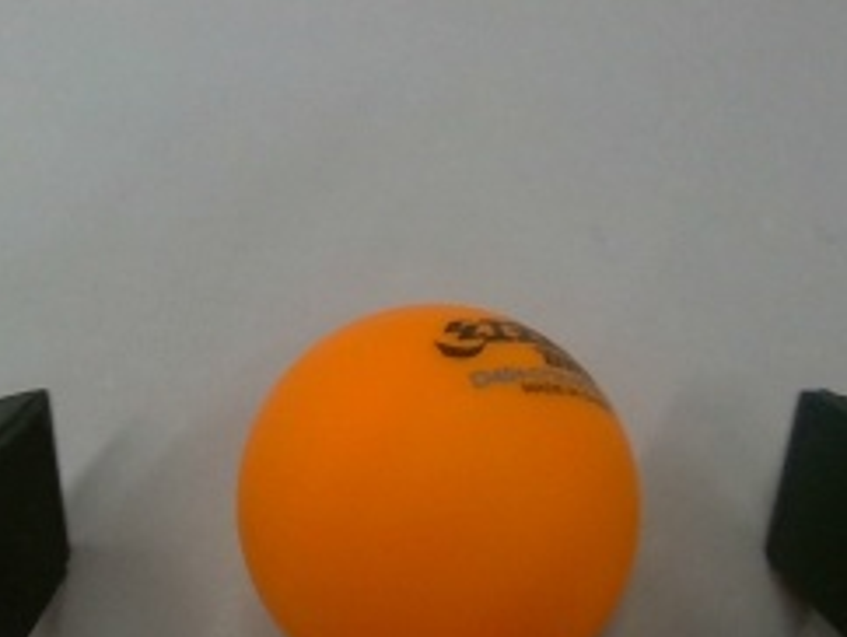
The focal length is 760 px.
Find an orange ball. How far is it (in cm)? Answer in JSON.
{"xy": [442, 491], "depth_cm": 6.2}
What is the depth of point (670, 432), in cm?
10.3
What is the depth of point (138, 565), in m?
0.097
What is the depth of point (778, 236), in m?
0.117
